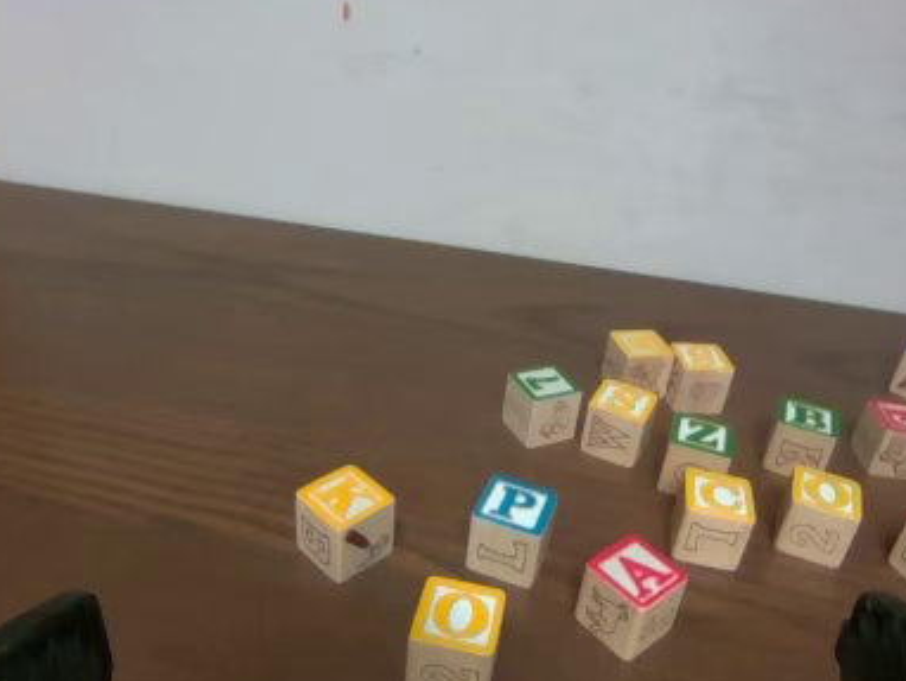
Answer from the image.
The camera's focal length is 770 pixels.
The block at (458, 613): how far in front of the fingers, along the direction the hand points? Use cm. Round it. approx. 13 centimeters
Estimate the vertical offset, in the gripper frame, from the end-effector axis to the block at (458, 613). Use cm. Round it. down: 13 centimeters
